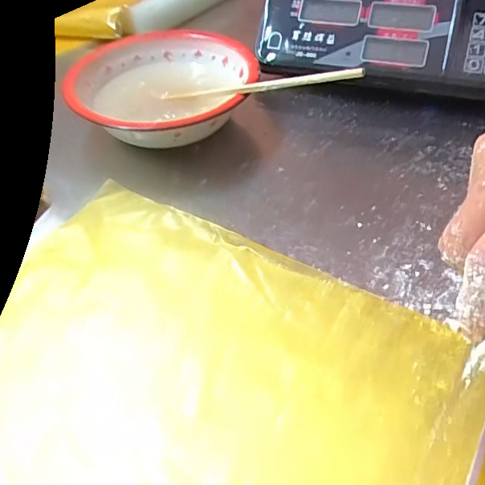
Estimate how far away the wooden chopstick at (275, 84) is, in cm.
37.8
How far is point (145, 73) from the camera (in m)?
0.409
